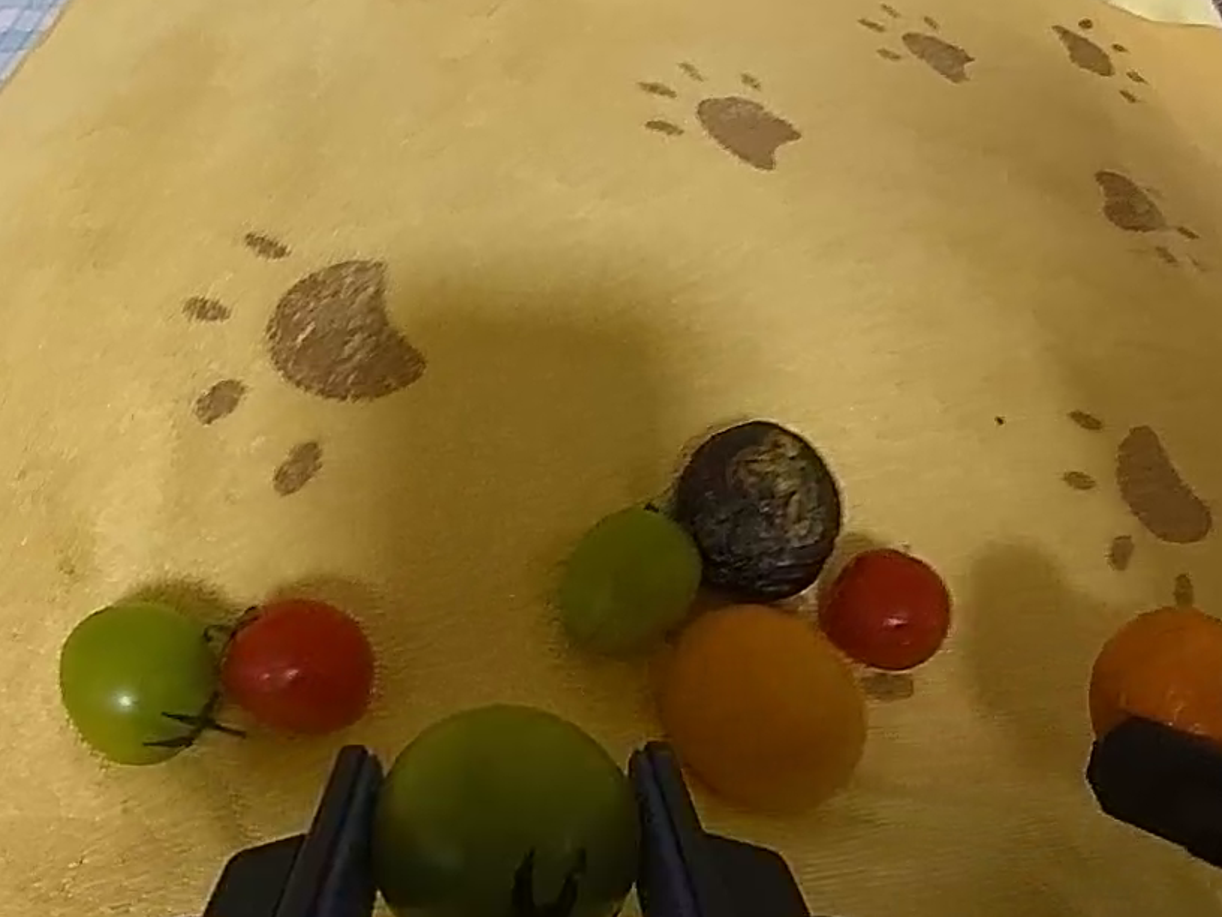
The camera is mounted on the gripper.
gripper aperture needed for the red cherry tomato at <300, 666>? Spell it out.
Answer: Three centimetres
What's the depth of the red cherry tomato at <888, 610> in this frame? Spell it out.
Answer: Nineteen centimetres
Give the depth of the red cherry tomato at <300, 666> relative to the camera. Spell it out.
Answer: Sixteen centimetres
